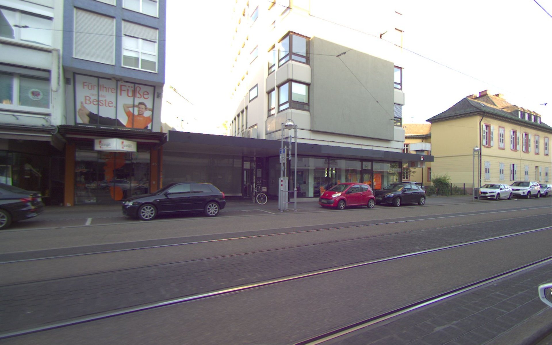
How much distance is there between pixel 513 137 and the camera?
36.5 meters

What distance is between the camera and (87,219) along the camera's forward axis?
33.7 feet

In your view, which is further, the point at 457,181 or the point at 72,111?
the point at 457,181

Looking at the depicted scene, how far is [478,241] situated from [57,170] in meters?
18.0

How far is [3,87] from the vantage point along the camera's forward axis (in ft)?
39.9

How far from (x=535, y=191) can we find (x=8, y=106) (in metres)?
42.9

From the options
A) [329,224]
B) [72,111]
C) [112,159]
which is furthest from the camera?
[112,159]

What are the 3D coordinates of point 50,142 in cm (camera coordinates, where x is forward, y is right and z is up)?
(1179, -948, 129)

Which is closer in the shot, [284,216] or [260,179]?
[284,216]

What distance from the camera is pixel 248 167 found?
2164cm

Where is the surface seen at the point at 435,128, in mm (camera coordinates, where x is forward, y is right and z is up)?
(35457, 19786, 5614)

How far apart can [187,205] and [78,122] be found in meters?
8.15

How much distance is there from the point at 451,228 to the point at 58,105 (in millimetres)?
16126

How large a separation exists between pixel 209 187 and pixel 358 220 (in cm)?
634

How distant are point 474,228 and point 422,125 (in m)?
49.0

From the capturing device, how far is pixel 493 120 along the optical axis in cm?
3384

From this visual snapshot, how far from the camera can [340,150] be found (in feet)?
62.8

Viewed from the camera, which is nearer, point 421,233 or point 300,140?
point 421,233

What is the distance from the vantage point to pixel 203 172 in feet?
61.2

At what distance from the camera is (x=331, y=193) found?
15794 mm

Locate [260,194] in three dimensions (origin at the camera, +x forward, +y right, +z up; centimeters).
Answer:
(1789, -115, -123)

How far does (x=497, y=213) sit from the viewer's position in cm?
1197

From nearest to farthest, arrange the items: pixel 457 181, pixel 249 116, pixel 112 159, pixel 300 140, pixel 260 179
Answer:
pixel 112 159 → pixel 300 140 → pixel 260 179 → pixel 249 116 → pixel 457 181
